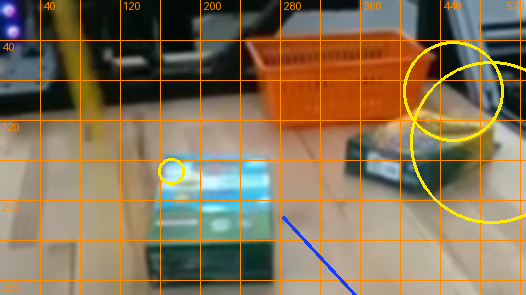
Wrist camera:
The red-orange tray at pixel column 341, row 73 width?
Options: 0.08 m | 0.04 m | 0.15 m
0.15 m
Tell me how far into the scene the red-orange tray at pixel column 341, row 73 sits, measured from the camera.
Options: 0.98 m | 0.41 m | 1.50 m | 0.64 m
0.64 m
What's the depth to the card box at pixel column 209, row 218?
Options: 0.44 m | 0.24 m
0.44 m
